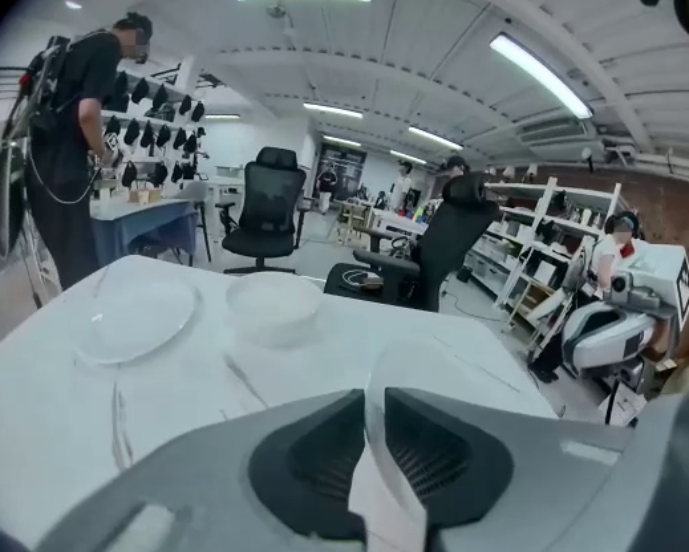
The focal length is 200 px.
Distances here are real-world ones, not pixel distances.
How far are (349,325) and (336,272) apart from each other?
0.876 metres

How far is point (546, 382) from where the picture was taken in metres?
1.071

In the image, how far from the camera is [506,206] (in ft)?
9.199

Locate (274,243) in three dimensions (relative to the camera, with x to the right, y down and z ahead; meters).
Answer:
(-0.531, -0.247, 1.493)

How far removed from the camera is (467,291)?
2738mm

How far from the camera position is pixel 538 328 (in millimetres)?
1561

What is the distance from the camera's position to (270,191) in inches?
63.76

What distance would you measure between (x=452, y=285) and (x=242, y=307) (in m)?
3.161

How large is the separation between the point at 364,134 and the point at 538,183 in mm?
4193

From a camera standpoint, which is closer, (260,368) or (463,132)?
(260,368)

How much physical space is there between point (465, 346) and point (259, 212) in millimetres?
1784

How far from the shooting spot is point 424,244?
41.30 inches

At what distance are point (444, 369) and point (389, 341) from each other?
0.076m

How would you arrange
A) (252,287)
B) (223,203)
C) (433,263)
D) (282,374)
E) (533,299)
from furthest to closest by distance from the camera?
1. (533,299)
2. (223,203)
3. (433,263)
4. (252,287)
5. (282,374)

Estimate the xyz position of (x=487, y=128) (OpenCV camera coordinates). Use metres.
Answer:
(2.531, -2.823, 2.697)

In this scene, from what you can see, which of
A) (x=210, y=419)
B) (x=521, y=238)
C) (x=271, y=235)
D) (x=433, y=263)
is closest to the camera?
(x=210, y=419)

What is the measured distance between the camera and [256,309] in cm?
18.9

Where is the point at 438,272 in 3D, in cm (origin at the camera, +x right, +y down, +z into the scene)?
(40.8, -1.8, 81.3)

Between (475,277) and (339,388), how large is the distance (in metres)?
3.925

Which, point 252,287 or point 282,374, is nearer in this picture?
point 282,374

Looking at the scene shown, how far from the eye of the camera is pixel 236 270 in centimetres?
167.1

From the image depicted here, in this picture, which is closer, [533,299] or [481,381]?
[481,381]

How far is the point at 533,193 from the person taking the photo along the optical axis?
2.205 meters
